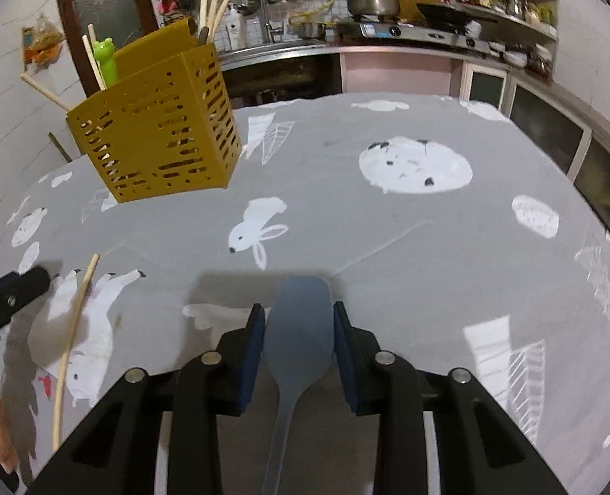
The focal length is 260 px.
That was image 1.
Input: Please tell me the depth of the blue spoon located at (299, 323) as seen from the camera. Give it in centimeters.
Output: 10.8
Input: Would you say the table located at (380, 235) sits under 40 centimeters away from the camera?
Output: yes
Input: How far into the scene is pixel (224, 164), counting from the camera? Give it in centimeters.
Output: 22.3
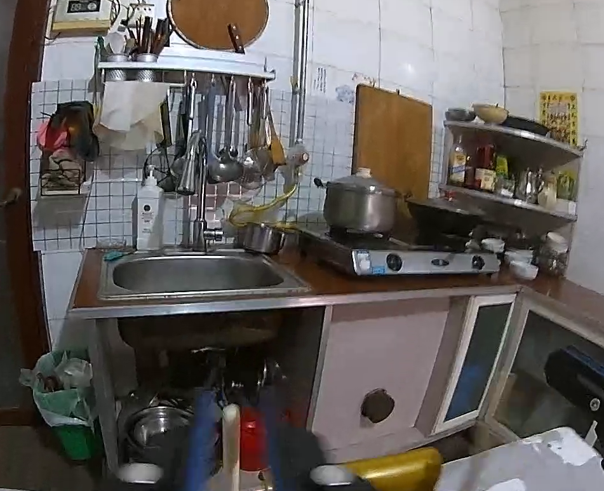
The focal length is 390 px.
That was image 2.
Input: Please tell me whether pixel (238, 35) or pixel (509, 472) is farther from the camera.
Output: pixel (238, 35)
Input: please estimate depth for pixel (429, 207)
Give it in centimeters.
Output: 139.8
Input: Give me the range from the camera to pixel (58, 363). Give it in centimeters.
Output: 107.4
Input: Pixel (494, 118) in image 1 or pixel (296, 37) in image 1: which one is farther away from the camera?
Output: pixel (296, 37) in image 1
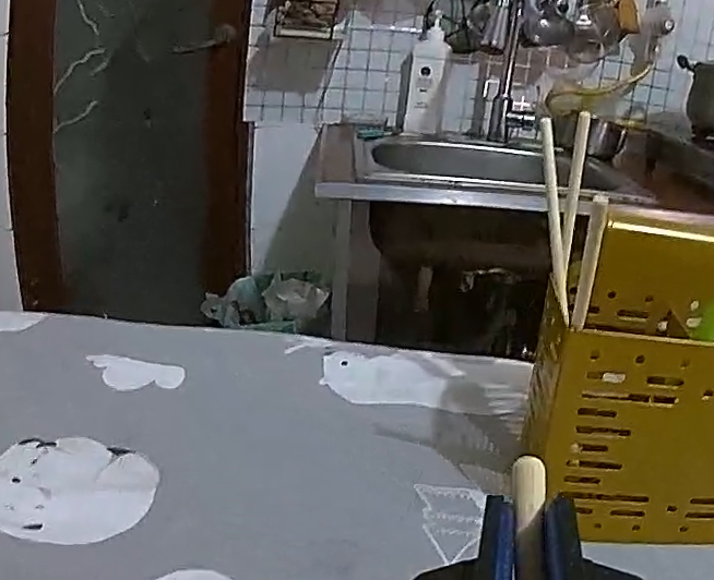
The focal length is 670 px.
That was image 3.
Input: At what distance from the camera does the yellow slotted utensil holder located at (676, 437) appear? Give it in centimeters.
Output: 30.5
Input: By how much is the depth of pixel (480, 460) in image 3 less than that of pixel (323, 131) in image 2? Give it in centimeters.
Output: 111.2
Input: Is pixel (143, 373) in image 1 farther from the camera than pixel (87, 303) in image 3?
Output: no
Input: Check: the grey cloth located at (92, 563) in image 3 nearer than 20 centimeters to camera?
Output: no
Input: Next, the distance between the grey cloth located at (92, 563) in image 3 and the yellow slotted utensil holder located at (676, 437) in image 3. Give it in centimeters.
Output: 30.7
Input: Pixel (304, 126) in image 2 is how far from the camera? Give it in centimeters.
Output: 147.5
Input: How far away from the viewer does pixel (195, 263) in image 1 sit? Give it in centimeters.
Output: 17.3
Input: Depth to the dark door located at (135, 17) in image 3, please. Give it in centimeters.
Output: 145.6
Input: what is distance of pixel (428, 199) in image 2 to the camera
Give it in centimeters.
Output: 146.9
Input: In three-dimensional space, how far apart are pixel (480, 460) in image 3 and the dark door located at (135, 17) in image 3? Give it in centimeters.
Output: 143.4
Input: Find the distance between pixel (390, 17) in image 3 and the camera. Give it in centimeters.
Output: 145.1
